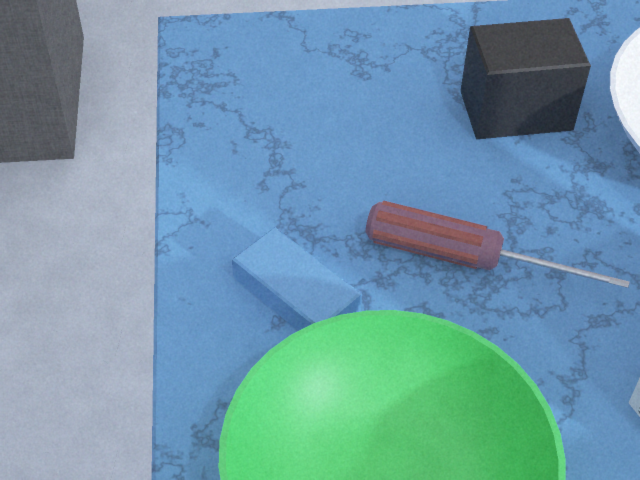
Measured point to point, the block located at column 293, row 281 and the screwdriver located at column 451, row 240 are 9 cm apart.
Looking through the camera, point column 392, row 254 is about 57 cm away.
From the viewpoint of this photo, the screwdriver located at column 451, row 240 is 55 cm away.
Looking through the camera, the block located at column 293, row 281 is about 54 cm away.
